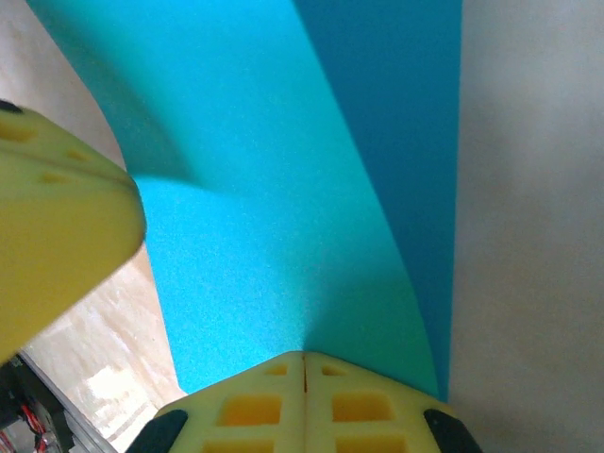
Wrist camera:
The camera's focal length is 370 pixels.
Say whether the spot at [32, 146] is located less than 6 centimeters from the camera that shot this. No.
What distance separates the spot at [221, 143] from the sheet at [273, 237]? Looks like 2.4 centimeters.
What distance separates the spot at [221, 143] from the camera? Roughly 8.5 centimeters from the viewpoint.
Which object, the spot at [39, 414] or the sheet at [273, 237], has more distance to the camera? Looks like the spot at [39, 414].
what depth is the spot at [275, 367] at It's roughly 8.1 centimeters from the lens.
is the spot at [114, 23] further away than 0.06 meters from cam Yes.
